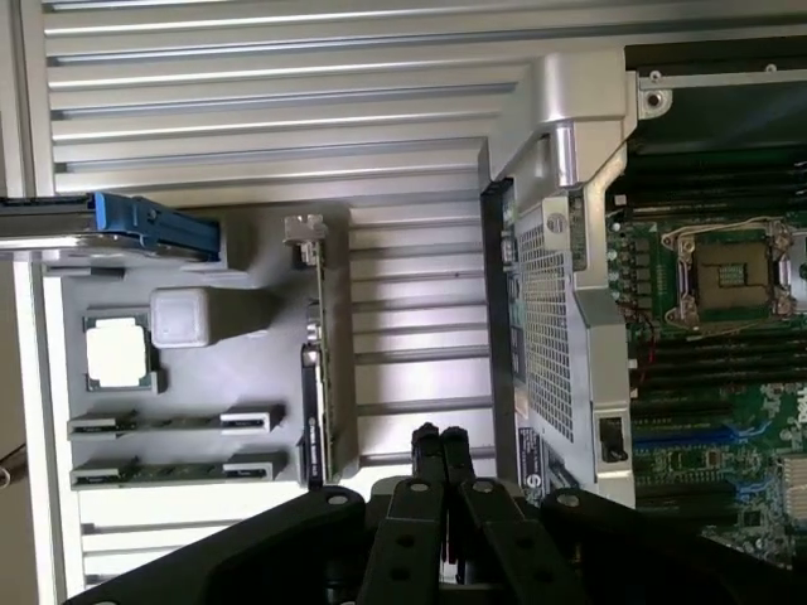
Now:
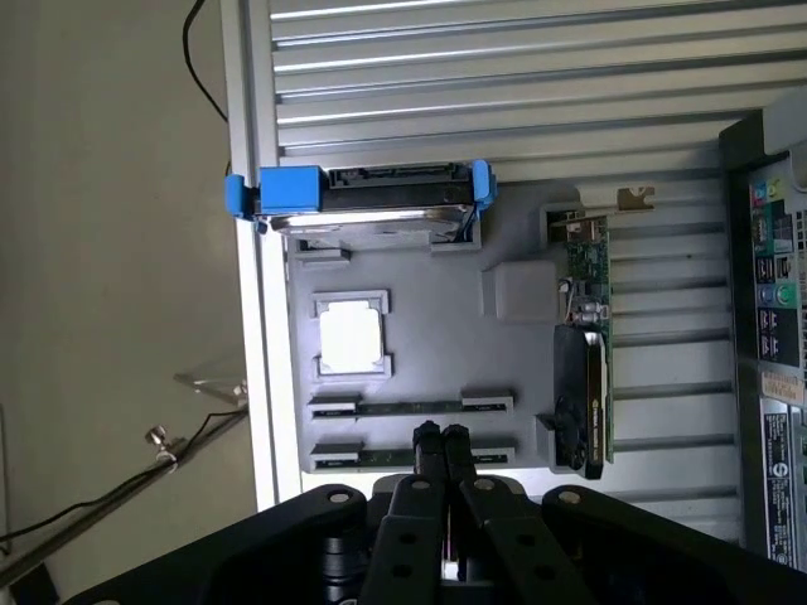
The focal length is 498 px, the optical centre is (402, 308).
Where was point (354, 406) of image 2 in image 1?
[116, 422]
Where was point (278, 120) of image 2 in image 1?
[53, 136]
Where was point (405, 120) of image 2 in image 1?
[179, 139]
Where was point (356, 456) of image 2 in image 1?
[117, 472]
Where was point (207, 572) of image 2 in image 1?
on the gripper
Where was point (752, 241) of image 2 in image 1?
[503, 261]
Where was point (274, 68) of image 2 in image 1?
[49, 85]
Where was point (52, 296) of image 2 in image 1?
out of view
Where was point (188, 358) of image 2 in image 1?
hidden
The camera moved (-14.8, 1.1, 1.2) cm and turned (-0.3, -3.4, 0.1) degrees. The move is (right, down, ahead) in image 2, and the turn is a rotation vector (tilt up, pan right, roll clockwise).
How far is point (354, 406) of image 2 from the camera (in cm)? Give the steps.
Same point in image 1: (116, 422)
Lens distortion: small
Corrected for the turn = (116, 422) rotated by (0.3, 3.4, -0.1) degrees = (155, 416)
Parallax in x = 155 - 354 = -199 px
Pixels from centre = 155 - 402 = -247 px
Depth = (focal length · move right - pixels from centre · move ahead) / parallax = (498 · (-14.8) - (-247) · 1.2) / (-199) = (-7370.4 - (-296.4)) / (-199) = -7074 / (-199) = 35.5 cm
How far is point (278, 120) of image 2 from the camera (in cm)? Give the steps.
Same point in image 1: (53, 136)
Lens distortion: small
Corrected for the turn = (53, 136) rotated by (0.3, 3.4, -0.1) degrees = (95, 140)
Parallax in x = 95 - 278 = -183 px
Pixels from centre = 95 - 402 = -307 px
Depth = (focal length · move right - pixels from centre · move ahead) / parallax = (498 · (-14.8) - (-307) · 1.2) / (-183) = (-7370.4 - (-368.4)) / (-183) = -7002 / (-183) = 38.3 cm
